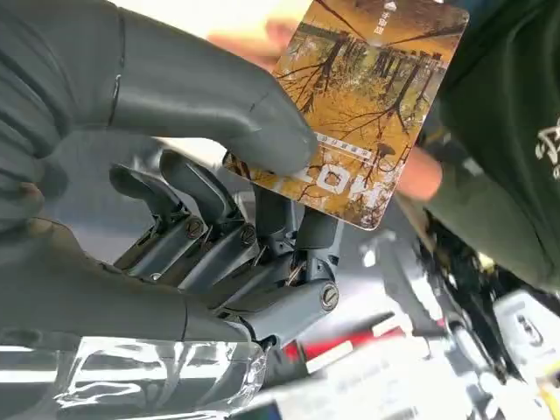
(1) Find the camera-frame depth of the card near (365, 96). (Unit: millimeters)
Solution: 131
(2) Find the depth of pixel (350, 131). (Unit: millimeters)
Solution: 129
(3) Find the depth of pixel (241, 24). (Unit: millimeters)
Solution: 412
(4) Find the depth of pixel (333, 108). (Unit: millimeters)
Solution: 132
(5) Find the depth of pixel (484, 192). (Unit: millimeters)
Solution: 524
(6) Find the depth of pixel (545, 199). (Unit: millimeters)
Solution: 510
